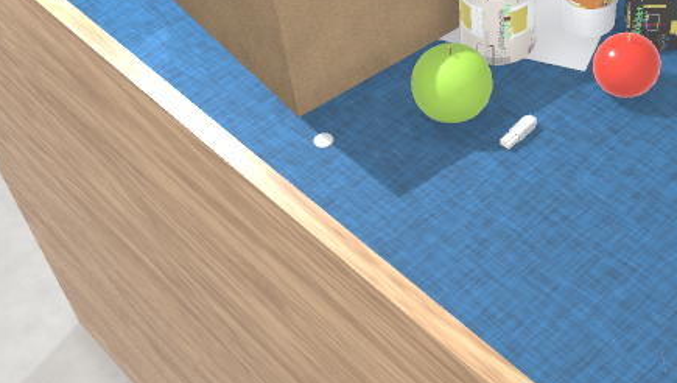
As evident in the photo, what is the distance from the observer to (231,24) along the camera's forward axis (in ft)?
3.717

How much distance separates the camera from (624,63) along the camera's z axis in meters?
1.018

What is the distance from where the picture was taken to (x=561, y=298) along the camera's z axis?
2.964 ft

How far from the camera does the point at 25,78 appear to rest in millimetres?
1204

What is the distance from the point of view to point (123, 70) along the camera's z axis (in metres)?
0.888

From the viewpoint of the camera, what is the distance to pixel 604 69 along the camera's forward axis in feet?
3.384

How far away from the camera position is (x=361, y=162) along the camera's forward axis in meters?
1.046
